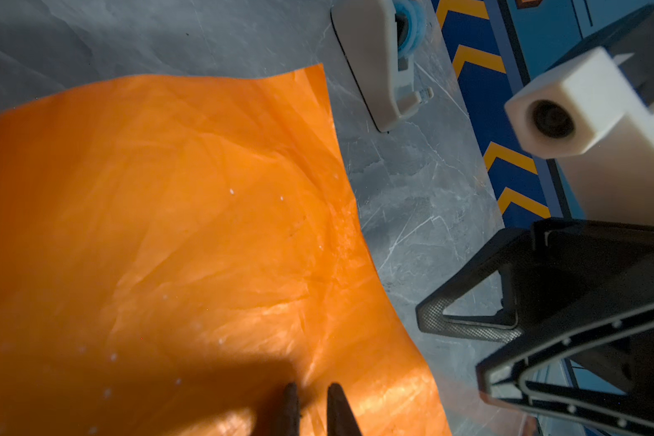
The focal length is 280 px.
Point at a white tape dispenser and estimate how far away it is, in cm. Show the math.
Location: (378, 59)
Edge pixels: (350, 68), (423, 38)
Span in pixels = sqrt((423 - 350)**2 + (68 - 38)**2) = 79 px
Real span ~ 6.9 cm
Distance from the camera = focal length * real span / span in pixels = 280 * 6.9 / 79 = 24.5 cm
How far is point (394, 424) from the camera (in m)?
0.114
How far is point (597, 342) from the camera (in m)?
0.105
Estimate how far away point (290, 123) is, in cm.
10.7
